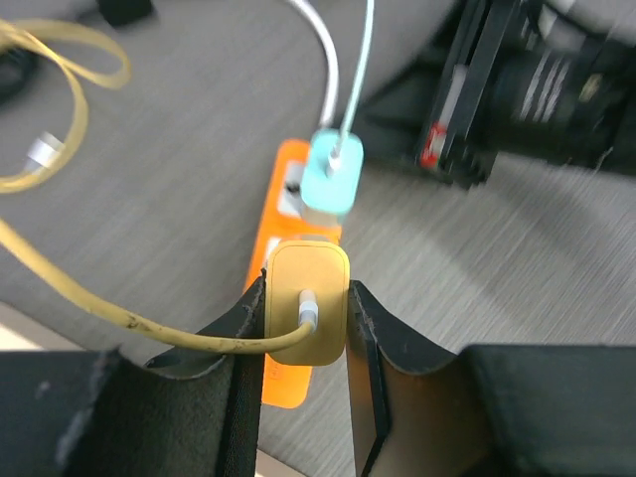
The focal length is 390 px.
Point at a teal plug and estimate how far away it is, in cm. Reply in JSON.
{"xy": [328, 188], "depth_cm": 19.8}
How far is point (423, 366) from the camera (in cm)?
7.1
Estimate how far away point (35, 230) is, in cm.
26.4
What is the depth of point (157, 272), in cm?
26.2
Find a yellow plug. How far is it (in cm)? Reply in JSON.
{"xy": [308, 270], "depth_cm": 13.1}
